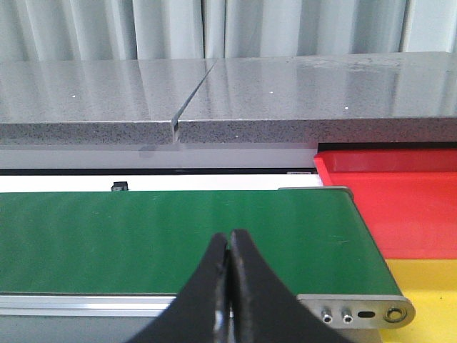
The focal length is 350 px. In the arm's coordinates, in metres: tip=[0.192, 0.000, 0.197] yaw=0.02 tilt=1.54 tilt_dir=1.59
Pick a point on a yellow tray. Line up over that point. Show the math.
Yellow tray: pixel (427, 281)
Spot straight below the gripper: below the picture
Error right in the picture ≈ 0.180 m
Error up in the picture ≈ 0.171 m
Picture right, in the arm's axes = (cos(yaw), sin(yaw)) = (cos(0.02), sin(0.02)) = (1.000, 0.020)
Picture up, in the arm's axes = (-sin(yaw), cos(yaw)) = (-0.020, 1.000)
Move = error right × picture right + error up × picture up = 0.180 × (1.000, 0.020) + 0.171 × (-0.020, 1.000) = (0.177, 0.175) m
Goal = tip + move = (0.192, 0.000) + (0.177, 0.175) = (0.369, 0.175) m
Length of the move = √(0.177² + 0.175²) = 0.249 m
Lined up to begin with (within 0.02 m)? 0.249 ≥ 0.02, so no
